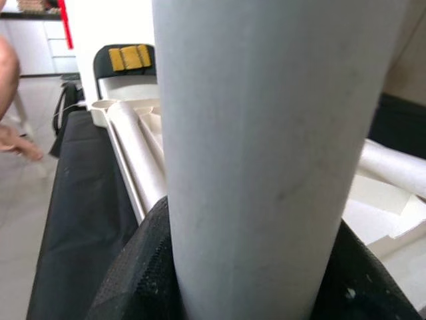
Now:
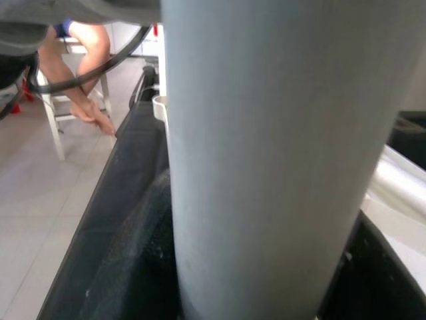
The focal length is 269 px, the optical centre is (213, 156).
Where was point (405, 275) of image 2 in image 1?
on the gripper
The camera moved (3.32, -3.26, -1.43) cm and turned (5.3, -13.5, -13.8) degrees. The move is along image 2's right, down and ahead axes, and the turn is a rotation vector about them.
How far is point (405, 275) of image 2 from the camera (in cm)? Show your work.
In image 1: it moves with the camera, so can't triangulate
Depth by eye: about 6.0 cm
